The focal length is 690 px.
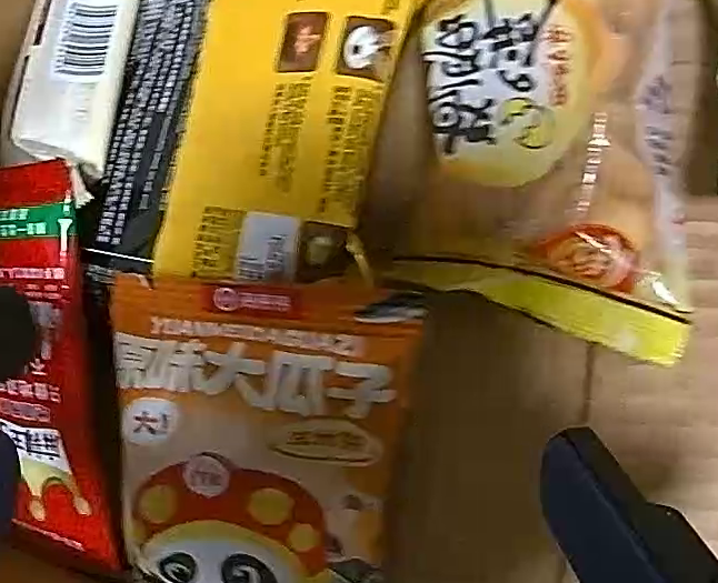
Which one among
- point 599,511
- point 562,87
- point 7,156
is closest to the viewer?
point 599,511

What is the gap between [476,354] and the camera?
0.181 metres

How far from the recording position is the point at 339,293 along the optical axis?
0.157m

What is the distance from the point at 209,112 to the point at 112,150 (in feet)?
0.119

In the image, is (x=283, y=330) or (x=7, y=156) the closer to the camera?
(x=283, y=330)

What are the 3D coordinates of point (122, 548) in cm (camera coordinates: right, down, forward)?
(-7.2, 8.2, 19.6)

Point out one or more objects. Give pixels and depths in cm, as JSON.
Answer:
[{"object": "yellow pack", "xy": [283, 87], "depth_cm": 16.7}, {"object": "bread bun bag", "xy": [550, 108], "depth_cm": 15.2}, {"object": "orange sunflower-seed bag", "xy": [258, 443], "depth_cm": 16.1}, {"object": "red packet", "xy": [60, 377], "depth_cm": 18.7}]

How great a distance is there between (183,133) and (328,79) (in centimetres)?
4.4

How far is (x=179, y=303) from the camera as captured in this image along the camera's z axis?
0.539ft

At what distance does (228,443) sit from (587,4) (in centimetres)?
13.8

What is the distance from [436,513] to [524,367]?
46 millimetres

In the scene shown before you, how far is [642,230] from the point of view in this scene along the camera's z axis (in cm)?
14.9

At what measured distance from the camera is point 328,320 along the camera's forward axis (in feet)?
0.507

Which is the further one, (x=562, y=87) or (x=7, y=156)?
(x=7, y=156)

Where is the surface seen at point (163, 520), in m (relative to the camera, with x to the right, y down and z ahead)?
(-0.049, 0.060, 0.165)

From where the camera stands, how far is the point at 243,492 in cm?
16.2

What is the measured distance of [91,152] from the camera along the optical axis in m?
0.184

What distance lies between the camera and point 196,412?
0.534ft
